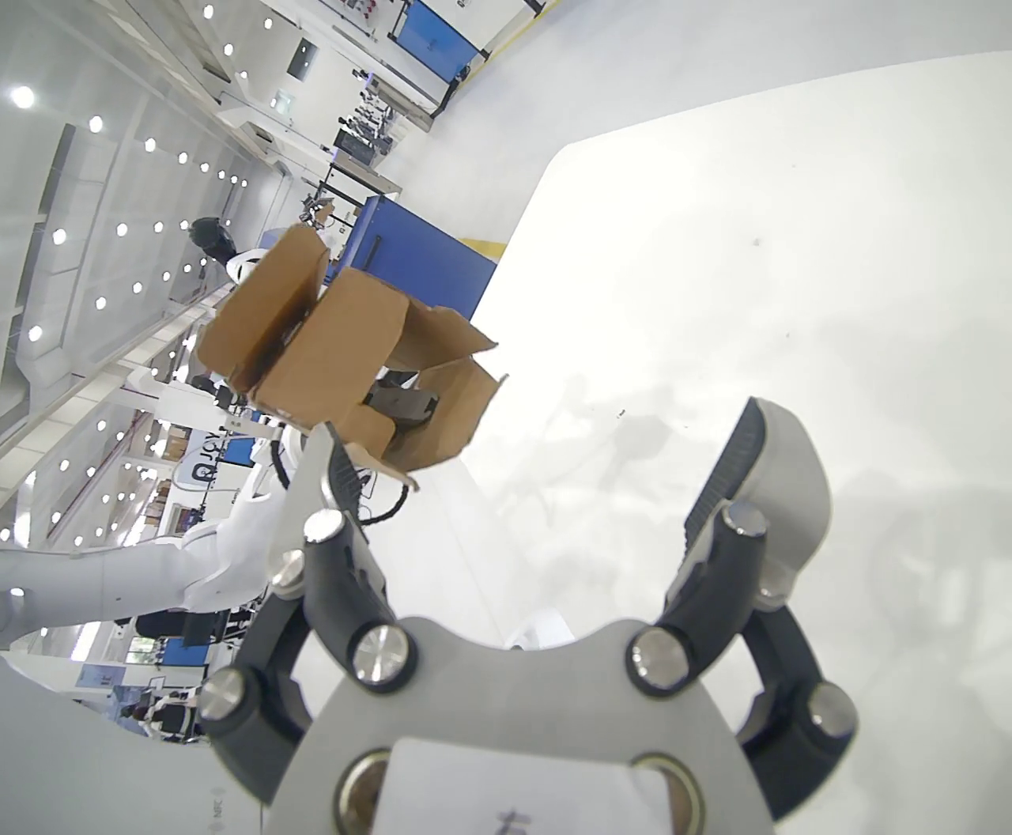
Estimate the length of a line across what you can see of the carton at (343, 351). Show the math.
Actual size ~ 13.0 cm
Opposite edges: (236, 289), (476, 428)
Size in the image = sqrt((476 - 236)**2 + (428 - 289)**2) = 277 px
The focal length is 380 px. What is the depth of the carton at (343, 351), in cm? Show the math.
Depth = focal length * actual size / size in the image = 380 * 13.0 / 277 = 17.8 cm
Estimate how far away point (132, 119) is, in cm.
397.1
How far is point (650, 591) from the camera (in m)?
0.322
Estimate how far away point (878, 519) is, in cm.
22.7
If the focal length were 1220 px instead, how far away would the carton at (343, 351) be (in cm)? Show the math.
Depth = focal length * actual size / size in the image = 1220 * 13.0 / 277 = 57.3 cm
